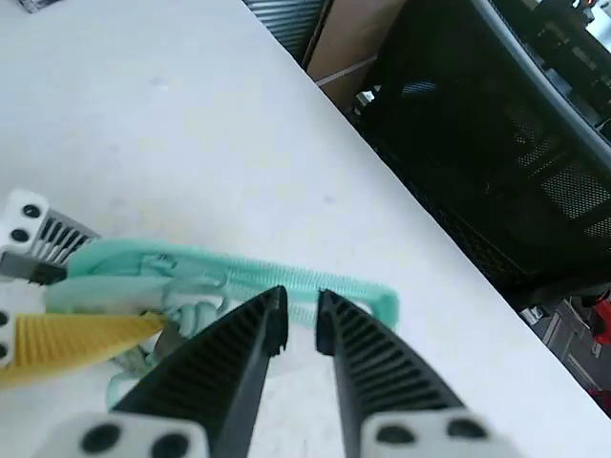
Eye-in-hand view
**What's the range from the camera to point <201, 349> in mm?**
Maybe 104 mm.

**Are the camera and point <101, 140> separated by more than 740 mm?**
no

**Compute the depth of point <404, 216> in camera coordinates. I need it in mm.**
The depth is 543 mm.

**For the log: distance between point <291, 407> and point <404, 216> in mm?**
Close to 276 mm.

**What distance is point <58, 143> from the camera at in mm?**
377 mm, roughly.

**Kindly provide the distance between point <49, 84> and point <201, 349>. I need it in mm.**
roughly 403 mm

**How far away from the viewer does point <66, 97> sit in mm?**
Point <66, 97> sits about 402 mm away.

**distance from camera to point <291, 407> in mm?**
370 mm, roughly.

